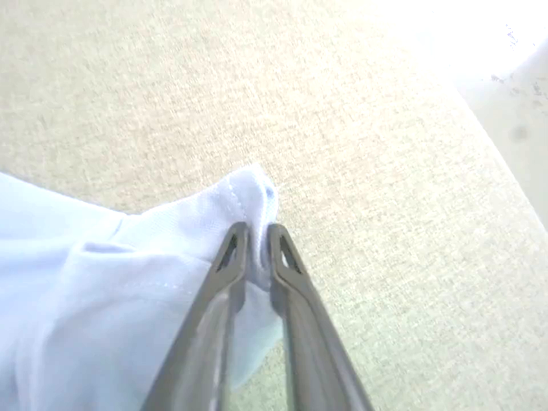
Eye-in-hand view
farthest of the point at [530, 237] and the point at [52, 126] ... point at [530, 237]
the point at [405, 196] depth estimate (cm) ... 15.0
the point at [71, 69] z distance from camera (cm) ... 12.7
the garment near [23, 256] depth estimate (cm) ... 10.0
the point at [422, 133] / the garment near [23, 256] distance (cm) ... 20.7
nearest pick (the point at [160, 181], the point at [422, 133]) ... point at [160, 181]
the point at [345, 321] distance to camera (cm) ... 12.0
